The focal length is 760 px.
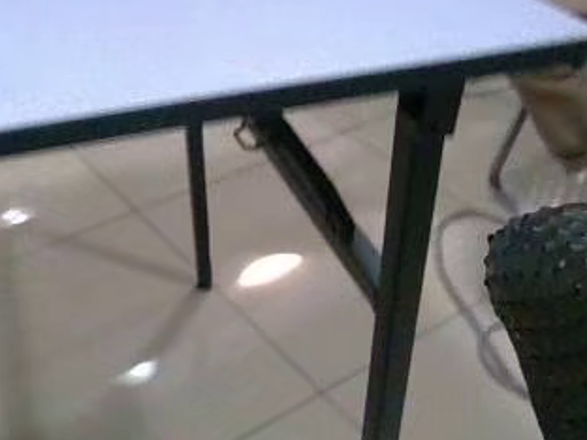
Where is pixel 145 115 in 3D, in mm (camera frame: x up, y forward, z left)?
(52, 376, 74)

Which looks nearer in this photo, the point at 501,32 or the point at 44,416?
the point at 501,32

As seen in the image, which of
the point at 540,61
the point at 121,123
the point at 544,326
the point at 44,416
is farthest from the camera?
the point at 44,416

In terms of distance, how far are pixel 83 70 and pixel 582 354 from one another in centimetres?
35.7

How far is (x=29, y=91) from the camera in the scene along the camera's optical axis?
1.244ft

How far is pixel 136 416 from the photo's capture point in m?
1.031

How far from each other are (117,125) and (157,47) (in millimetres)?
73

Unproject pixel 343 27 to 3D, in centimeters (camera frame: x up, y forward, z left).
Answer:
(11.4, 45.4, -2.9)

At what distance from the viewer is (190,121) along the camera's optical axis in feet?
1.276

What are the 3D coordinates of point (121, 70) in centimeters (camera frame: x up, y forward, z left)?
(8.0, 39.9, 9.2)

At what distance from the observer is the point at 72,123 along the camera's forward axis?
0.362m

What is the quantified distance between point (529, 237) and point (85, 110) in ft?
0.994

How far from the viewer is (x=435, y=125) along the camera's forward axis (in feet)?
1.598

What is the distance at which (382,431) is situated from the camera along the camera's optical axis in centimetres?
67.2

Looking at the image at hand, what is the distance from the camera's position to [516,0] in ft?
1.624

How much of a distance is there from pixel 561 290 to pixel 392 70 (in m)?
0.351

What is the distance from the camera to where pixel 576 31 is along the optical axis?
1.512ft

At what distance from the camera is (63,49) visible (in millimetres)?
419

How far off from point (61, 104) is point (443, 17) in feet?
0.783

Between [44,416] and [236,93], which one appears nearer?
[236,93]

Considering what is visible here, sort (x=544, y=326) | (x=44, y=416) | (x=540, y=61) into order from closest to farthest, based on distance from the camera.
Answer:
1. (x=544, y=326)
2. (x=540, y=61)
3. (x=44, y=416)

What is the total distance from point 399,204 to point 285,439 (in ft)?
1.869
